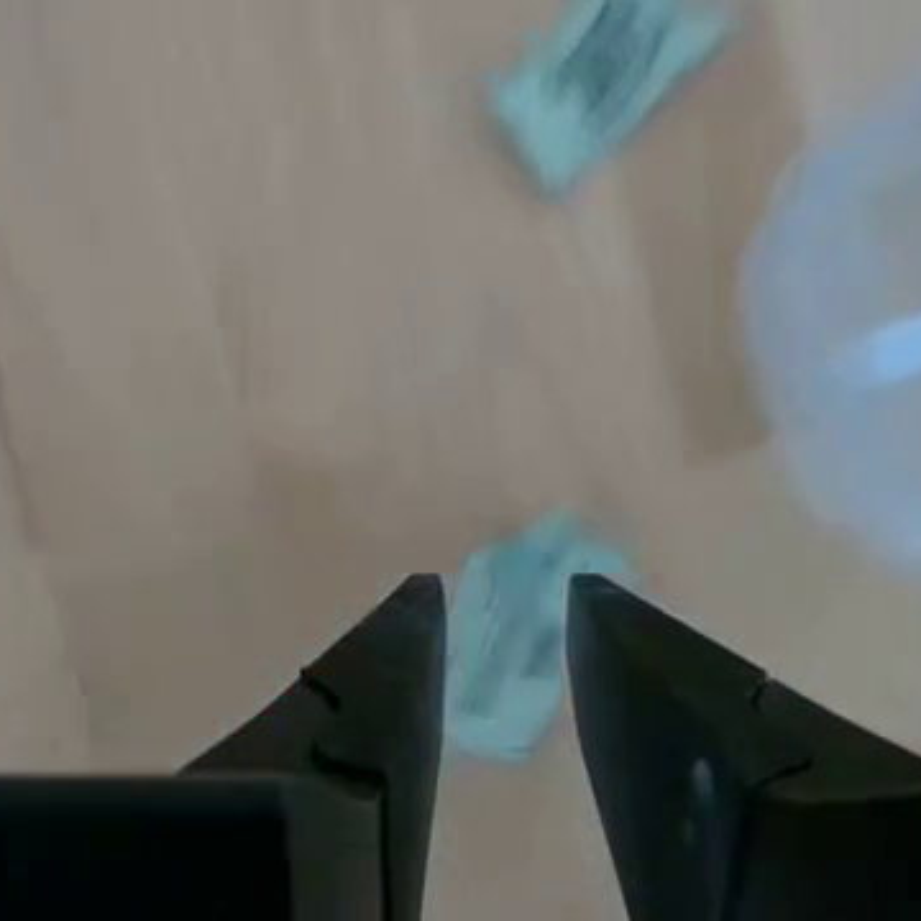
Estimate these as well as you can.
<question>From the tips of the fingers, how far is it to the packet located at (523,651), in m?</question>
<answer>0.067 m</answer>
